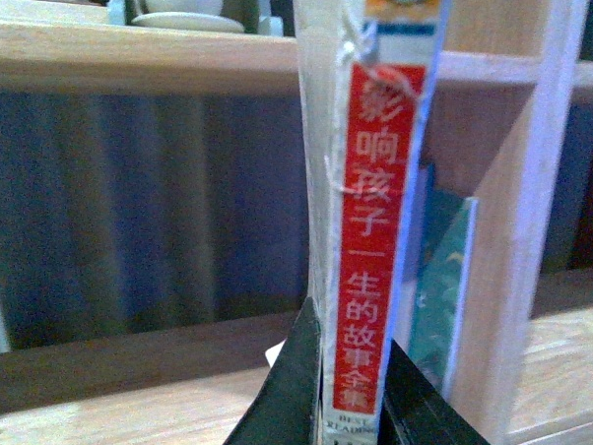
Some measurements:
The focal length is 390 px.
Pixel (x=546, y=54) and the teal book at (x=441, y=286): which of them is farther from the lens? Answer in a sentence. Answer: Of pixel (x=546, y=54) and the teal book at (x=441, y=286), the one farther from the camera is the teal book at (x=441, y=286).
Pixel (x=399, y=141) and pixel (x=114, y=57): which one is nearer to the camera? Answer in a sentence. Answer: Of pixel (x=399, y=141) and pixel (x=114, y=57), the camera is closer to pixel (x=399, y=141).
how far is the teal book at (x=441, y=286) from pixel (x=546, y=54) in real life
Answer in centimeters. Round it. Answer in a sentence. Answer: A straight line from pixel (x=546, y=54) to the teal book at (x=441, y=286) would be 19 centimetres long.
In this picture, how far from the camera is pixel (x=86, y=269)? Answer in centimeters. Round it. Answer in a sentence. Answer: From the viewpoint of this photo, pixel (x=86, y=269) is 56 centimetres away.
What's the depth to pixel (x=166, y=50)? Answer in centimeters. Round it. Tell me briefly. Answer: The range from the camera to pixel (x=166, y=50) is 21 centimetres.
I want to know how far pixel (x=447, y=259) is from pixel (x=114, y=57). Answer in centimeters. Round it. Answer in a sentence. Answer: Taking depth into account, pixel (x=447, y=259) and pixel (x=114, y=57) are 28 centimetres apart.
